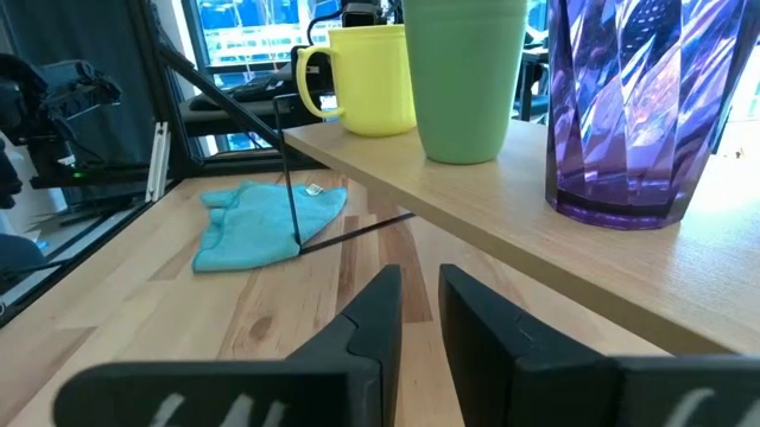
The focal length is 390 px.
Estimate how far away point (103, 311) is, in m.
0.38
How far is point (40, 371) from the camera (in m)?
0.31
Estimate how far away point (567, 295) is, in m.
0.15
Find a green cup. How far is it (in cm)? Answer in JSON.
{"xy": [466, 33], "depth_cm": 22.7}
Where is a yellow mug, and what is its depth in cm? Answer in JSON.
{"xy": [365, 51], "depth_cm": 31.8}
